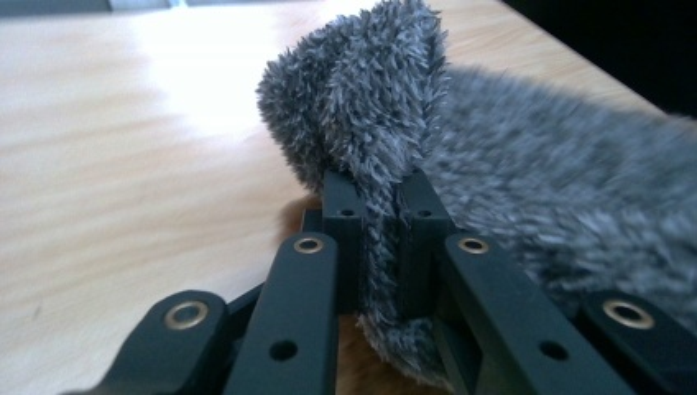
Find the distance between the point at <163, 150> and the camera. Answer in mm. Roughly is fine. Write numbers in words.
two hundred fifty-six millimetres

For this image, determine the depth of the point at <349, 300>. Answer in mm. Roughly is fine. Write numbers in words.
eighty-nine millimetres

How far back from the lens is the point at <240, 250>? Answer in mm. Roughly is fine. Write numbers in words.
two hundred twenty millimetres

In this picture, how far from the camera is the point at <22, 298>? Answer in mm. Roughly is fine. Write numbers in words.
one hundred eighty-two millimetres

